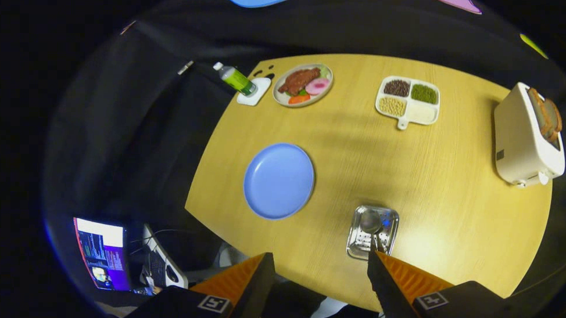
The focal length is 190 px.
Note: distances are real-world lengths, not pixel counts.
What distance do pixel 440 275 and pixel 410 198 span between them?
208 millimetres

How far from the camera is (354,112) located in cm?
45.1

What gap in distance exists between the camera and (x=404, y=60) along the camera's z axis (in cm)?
43.5

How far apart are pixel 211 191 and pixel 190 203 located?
6.07 inches

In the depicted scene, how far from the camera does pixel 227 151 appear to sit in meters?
0.63

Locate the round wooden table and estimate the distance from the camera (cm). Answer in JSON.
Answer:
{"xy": [409, 160], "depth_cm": 33.7}

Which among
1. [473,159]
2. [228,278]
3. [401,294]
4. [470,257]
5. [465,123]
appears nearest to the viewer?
[401,294]

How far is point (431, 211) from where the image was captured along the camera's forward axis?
274 mm

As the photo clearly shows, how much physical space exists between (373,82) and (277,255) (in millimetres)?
595

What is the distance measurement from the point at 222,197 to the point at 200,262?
1.15m

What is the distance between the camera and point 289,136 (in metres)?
0.52

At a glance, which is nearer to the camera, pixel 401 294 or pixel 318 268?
pixel 401 294

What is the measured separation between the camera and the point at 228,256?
1249 millimetres

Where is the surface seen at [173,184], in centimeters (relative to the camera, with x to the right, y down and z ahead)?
(-66.6, 14.5, 100.0)

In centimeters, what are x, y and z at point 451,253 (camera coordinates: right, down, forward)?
(32.1, 20.3, 21.3)

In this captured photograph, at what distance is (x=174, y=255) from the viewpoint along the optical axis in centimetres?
104.1

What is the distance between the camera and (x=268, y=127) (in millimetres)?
574

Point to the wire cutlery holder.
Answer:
(372, 232)

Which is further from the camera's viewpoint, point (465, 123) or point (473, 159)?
point (465, 123)

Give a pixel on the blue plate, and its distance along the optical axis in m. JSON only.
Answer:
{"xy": [279, 180], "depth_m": 0.475}
